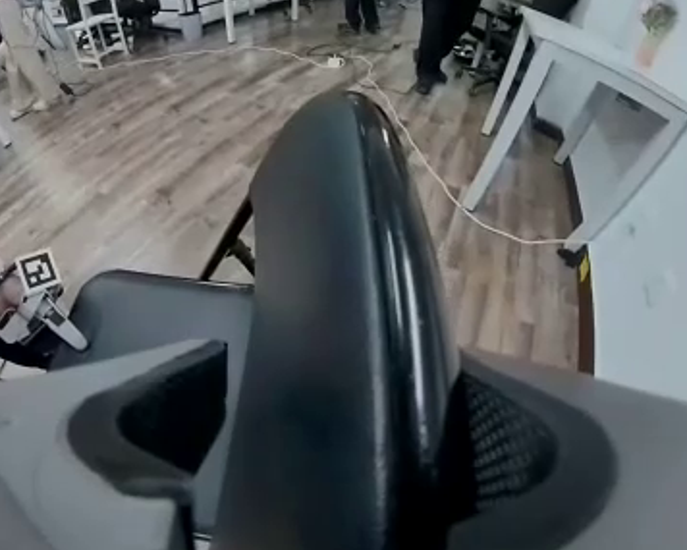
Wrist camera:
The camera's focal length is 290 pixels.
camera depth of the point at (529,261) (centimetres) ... 110
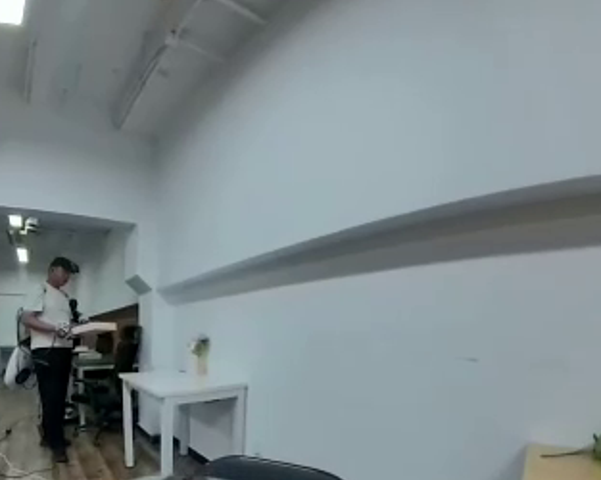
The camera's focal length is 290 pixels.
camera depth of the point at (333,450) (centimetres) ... 117
